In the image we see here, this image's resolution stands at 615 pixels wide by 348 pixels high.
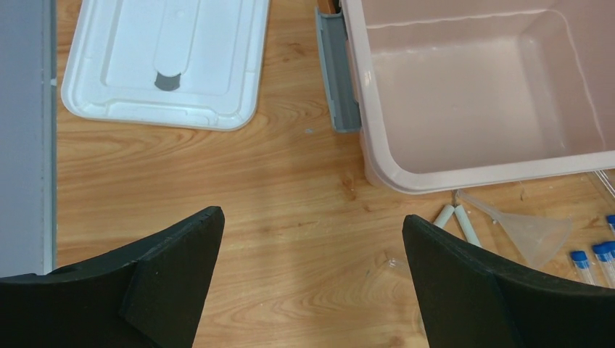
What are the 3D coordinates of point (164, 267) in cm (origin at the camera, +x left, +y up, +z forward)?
(4.4, -2.7, 9.3)

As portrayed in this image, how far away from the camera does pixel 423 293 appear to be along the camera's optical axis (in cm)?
12.0

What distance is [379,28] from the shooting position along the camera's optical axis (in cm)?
34.6

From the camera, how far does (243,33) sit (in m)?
0.377

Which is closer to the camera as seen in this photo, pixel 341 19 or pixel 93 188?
pixel 341 19

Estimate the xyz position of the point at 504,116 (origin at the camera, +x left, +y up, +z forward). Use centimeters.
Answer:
(-22.9, 7.3, 37.1)

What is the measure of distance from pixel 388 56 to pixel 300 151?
160mm

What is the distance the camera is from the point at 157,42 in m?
0.376

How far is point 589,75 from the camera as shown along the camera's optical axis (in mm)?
327

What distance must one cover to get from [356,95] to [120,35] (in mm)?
326

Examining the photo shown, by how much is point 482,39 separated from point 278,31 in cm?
25.4

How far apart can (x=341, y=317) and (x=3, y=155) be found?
0.404m

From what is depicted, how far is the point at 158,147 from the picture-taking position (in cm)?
35.6

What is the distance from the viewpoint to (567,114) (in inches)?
13.96

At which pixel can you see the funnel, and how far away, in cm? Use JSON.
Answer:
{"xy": [533, 232], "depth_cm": 34.9}

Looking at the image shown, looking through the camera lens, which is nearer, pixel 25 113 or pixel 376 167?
pixel 376 167

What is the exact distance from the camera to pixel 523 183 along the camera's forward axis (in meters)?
0.361

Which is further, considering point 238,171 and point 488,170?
point 238,171
